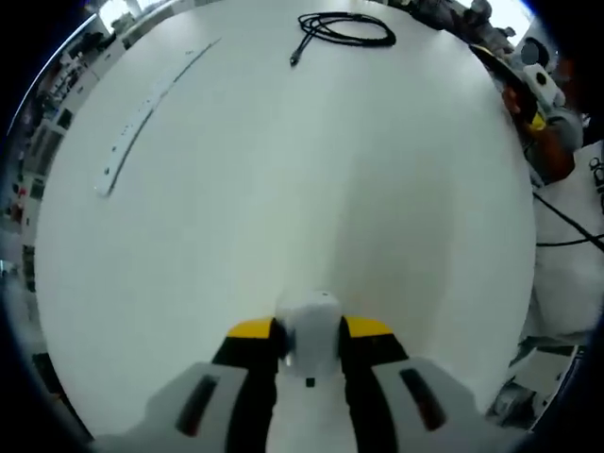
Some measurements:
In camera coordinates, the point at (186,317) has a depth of 5.0 inches.
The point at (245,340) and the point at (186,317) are 3.3 inches apart.
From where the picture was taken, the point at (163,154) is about 6.2 inches away.
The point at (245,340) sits 3.3 inches from the camera.
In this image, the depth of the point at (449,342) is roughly 4.8 inches.
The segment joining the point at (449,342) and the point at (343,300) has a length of 4.6 inches.
